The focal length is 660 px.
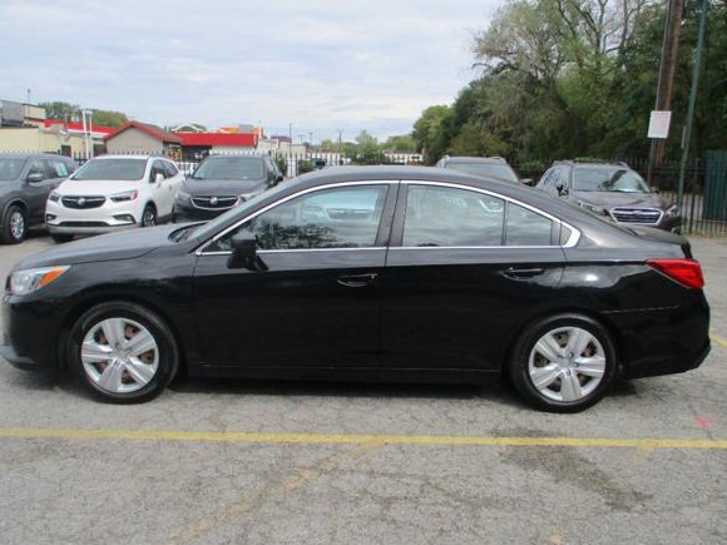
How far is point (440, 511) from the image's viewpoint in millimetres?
3243

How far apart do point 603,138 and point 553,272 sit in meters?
40.7

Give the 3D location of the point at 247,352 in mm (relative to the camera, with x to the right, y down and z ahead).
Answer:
(-785, 544, 4496)

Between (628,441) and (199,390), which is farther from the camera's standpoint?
(199,390)

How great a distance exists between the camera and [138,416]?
438 cm

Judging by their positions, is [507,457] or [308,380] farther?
[308,380]

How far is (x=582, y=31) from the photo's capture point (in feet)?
144

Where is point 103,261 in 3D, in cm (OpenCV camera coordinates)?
(-177, -8, 454)

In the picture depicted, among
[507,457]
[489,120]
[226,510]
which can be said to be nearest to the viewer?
[226,510]

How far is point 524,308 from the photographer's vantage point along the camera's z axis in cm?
437

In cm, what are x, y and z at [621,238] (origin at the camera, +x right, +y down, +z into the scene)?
(177, -23, 454)

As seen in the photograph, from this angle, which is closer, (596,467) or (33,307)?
(596,467)

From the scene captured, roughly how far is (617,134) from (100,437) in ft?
120

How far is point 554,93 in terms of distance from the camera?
45085mm

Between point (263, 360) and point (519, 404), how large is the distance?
1.81m

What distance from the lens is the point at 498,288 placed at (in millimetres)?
4370

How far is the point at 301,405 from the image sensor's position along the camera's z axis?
4.57 m

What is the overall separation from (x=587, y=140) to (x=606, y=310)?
142 feet

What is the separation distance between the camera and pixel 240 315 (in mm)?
4432

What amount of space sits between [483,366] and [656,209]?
27.9ft

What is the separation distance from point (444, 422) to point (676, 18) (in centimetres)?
1484

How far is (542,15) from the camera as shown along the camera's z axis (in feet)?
145

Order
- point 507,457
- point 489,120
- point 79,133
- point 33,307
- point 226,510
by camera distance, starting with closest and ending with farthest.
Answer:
point 226,510 → point 507,457 → point 33,307 → point 489,120 → point 79,133
